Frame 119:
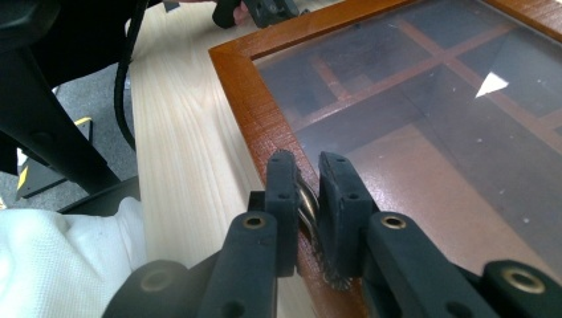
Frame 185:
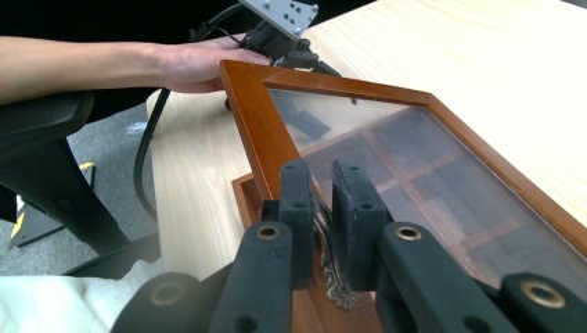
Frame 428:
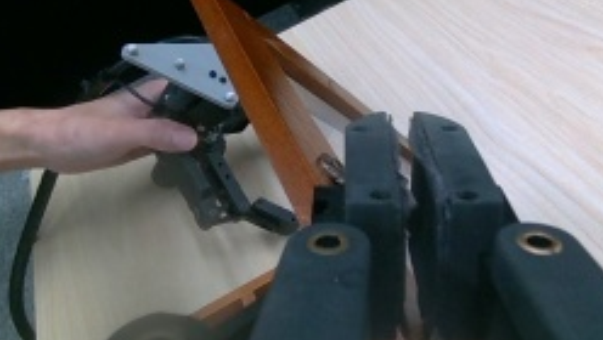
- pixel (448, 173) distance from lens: 8 centimeters
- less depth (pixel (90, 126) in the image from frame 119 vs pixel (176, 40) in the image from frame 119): pixel (176, 40) in the image from frame 119
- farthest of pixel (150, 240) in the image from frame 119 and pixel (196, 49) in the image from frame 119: pixel (196, 49) in the image from frame 119
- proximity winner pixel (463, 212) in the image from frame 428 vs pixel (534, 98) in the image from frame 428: pixel (463, 212) in the image from frame 428
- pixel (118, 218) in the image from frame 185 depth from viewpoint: 122 centimeters
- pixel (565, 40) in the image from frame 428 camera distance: 44 centimeters
